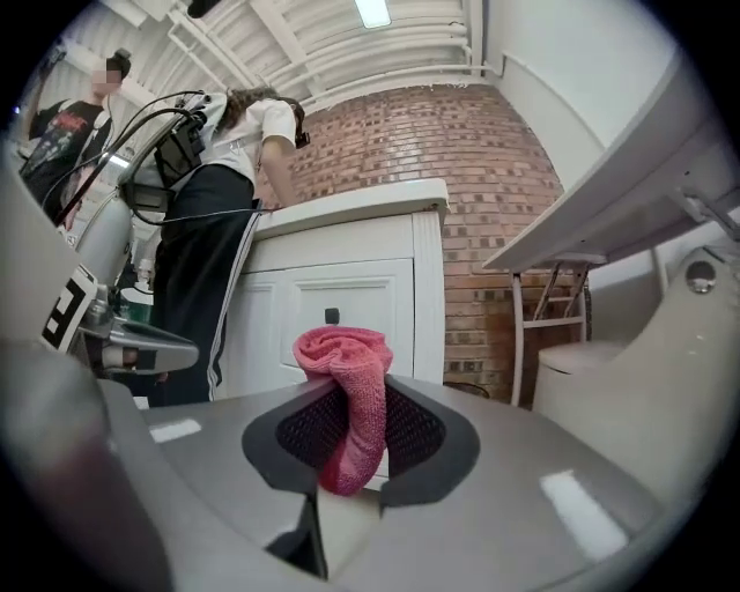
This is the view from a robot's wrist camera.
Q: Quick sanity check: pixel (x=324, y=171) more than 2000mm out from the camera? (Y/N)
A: N.
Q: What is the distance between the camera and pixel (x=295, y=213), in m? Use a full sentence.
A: The range from the camera to pixel (x=295, y=213) is 0.36m.
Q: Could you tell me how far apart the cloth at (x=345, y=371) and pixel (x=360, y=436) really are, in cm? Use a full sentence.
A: The cloth at (x=345, y=371) and pixel (x=360, y=436) are 4cm apart.
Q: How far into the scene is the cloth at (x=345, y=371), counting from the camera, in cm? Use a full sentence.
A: The camera is separated from the cloth at (x=345, y=371) by 9cm.
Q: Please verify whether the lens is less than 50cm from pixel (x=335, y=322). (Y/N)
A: Y.
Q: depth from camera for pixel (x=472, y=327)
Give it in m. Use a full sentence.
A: The camera sees pixel (x=472, y=327) at a depth of 0.66m.
